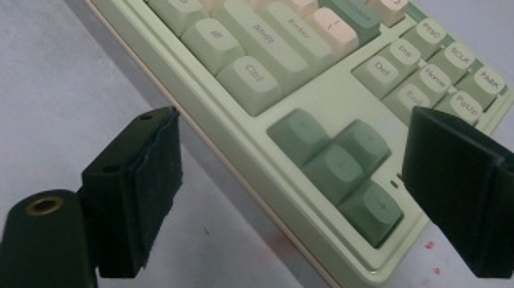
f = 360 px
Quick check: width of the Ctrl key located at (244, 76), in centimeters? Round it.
I'd estimate 2 cm.
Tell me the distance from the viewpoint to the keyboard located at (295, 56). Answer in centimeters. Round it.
Maybe 15 cm.
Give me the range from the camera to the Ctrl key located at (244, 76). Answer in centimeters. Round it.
I'd say 14 cm.
